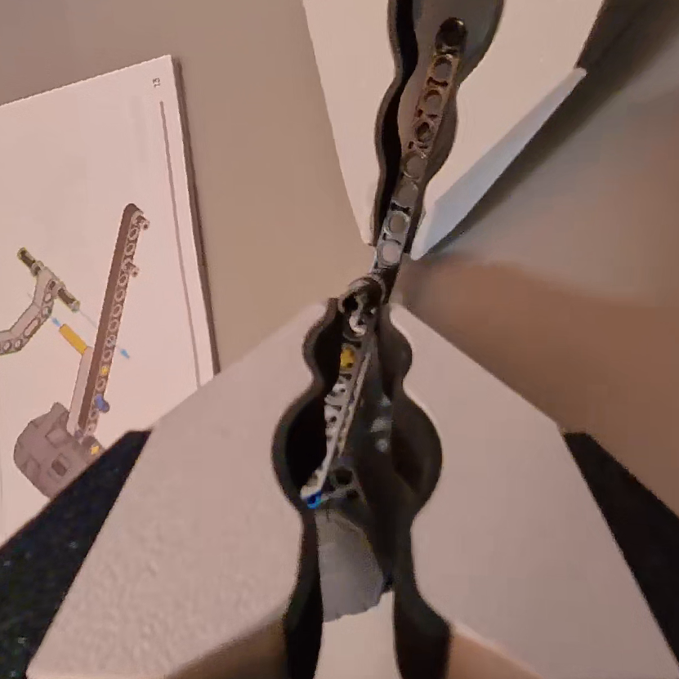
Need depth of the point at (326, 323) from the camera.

5.0 inches.

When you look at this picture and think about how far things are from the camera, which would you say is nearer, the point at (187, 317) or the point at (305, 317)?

The point at (305, 317).

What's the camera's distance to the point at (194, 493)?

3.4 inches.

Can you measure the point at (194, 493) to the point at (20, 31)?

9.0 inches.

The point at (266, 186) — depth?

8.6 inches.

